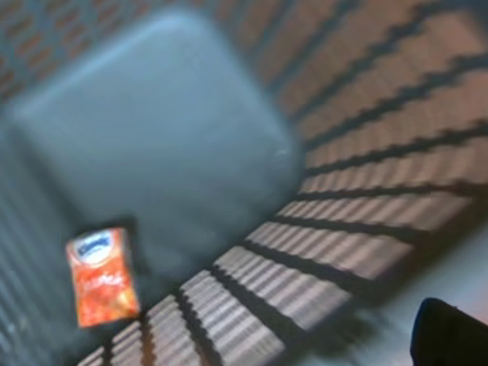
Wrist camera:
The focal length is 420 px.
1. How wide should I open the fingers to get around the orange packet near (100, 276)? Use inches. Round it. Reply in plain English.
A grasp on the orange packet near (100, 276) requires a jaw opening of about 2 inches.
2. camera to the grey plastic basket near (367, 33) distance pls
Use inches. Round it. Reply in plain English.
The distance from the camera to the grey plastic basket near (367, 33) is 11 inches.
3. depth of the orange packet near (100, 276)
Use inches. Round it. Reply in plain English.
The orange packet near (100, 276) lies at roughly 14 inches from the camera.
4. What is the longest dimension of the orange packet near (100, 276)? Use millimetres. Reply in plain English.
Along its longest axis, the orange packet near (100, 276) measures 77 millimetres.
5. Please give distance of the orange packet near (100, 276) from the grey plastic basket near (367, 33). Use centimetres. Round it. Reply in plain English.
The direct distance between the orange packet near (100, 276) and the grey plastic basket near (367, 33) works out to 28 centimetres.
